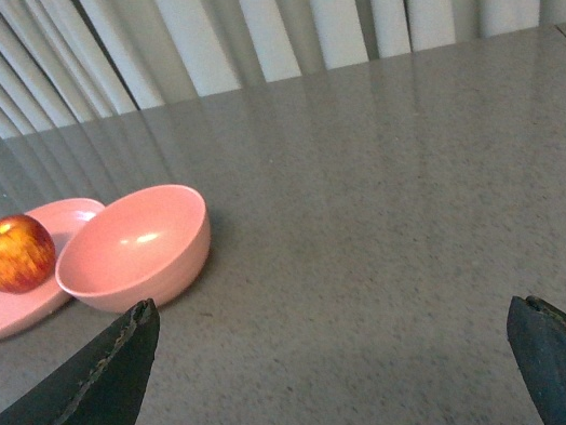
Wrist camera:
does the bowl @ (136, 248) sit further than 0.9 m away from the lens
nope
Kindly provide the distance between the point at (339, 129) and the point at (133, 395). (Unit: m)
0.465 m
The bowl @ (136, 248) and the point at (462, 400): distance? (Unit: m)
0.311 m
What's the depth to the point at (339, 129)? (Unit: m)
0.520 m
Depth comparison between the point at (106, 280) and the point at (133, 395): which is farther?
the point at (106, 280)
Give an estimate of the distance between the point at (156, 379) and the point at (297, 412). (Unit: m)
0.110 m
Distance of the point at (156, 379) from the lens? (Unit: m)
0.306 m
